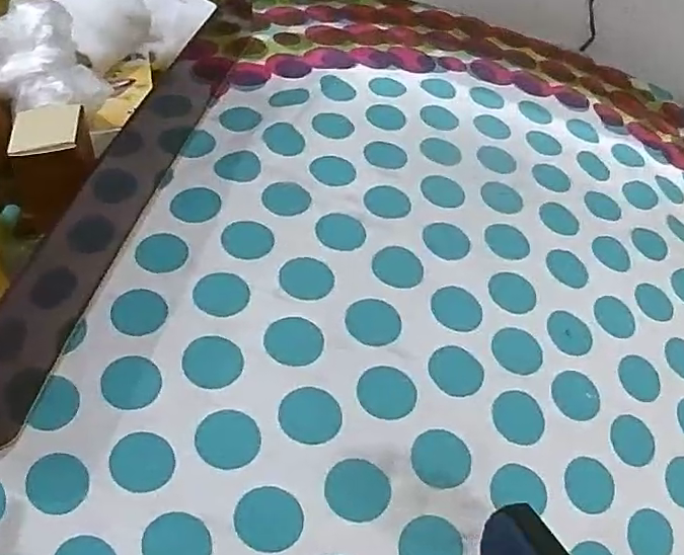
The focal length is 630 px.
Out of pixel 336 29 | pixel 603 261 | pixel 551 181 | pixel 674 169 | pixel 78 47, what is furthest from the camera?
pixel 336 29

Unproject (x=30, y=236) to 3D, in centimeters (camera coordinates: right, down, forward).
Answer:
(-14.4, -2.1, 26.6)

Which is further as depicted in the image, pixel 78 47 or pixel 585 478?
pixel 78 47

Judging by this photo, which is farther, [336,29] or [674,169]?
[336,29]

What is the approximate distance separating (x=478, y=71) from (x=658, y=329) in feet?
0.726

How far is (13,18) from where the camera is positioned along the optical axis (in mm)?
239

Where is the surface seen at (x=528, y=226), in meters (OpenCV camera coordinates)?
(0.100, -0.028, 0.322)

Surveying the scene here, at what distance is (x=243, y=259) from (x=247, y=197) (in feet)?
0.135

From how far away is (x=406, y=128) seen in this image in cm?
36.3

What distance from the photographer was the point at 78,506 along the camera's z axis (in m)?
0.196

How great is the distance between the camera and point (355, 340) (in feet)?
0.853

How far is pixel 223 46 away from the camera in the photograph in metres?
0.350

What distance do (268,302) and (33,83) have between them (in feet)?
0.461

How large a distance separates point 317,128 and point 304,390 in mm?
169

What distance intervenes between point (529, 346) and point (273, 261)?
0.122 m

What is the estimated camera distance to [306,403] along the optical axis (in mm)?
238

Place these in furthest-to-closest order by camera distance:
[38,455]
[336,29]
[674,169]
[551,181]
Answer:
[336,29] > [674,169] > [551,181] > [38,455]

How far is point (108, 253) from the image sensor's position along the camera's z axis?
261mm

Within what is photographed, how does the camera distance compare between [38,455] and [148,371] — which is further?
[148,371]

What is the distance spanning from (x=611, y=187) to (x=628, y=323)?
105mm

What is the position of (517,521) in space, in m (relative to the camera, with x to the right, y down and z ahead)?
(0.032, 0.041, 0.100)

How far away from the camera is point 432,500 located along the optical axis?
8.63 inches

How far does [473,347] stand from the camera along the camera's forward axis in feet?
0.874
